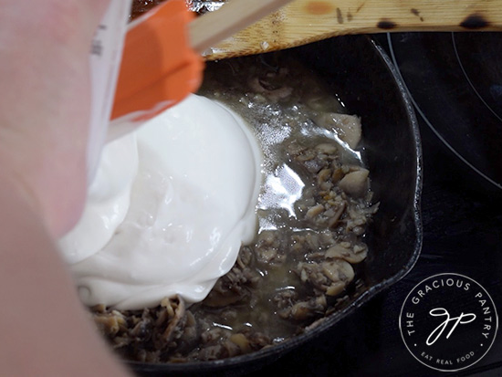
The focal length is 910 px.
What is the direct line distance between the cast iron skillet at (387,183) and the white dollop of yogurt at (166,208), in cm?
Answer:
approx 16.5 cm
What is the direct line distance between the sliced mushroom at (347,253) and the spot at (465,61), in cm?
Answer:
approx 19.2 cm
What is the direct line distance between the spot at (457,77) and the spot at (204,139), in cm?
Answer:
approx 22.0 cm
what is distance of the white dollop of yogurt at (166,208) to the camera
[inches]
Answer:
The white dollop of yogurt at (166,208) sits about 22.3 in away.
